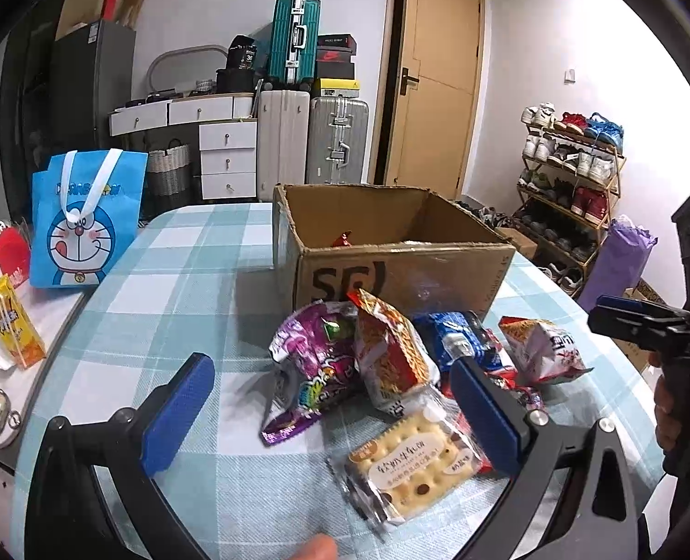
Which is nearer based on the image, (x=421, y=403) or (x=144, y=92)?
(x=421, y=403)

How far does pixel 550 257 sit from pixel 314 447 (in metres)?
2.633

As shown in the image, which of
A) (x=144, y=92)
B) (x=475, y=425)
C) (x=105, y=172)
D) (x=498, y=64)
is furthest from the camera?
(x=498, y=64)

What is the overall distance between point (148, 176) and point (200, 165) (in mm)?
557

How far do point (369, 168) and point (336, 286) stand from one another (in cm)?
323.7

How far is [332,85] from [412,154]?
1358 millimetres

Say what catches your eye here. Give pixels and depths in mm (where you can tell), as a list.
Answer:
- blue cookie pack (459,340): 297 mm
- purple bag (312,367): 249 mm
- shoe rack (577,180)
- cracker pack (409,464): 205 mm
- open cardboard box (399,271): 308 mm
- orange noodle bag (390,354): 232 mm

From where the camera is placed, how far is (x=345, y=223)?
50.5 cm

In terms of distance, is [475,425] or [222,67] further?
[222,67]

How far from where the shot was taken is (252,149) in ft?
7.609

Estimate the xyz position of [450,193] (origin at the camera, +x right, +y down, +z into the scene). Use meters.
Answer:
(1.475, -1.197, 3.608)

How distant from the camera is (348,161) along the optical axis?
2573 mm

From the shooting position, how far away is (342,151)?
8.205ft

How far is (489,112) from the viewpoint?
2.895 meters

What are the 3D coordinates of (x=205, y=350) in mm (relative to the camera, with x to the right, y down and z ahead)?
(-182, 94, 333)

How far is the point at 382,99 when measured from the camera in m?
2.768

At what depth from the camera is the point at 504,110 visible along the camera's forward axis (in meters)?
2.612

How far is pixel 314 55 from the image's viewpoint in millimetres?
1971
